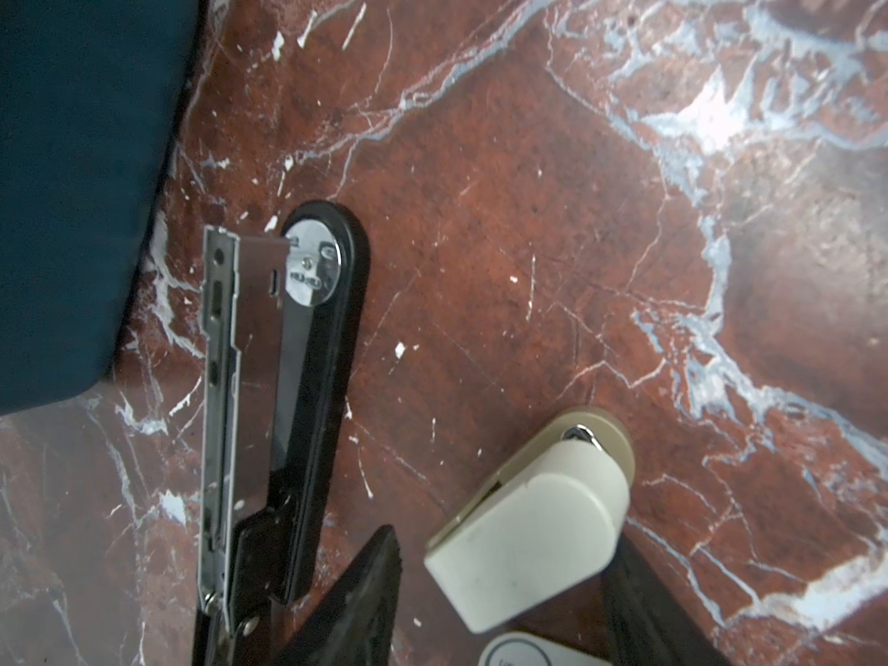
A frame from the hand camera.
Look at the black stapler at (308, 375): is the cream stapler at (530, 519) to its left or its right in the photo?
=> Right
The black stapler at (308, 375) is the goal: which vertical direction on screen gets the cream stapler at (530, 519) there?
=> Up
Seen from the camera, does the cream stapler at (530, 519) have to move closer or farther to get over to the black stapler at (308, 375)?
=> Farther
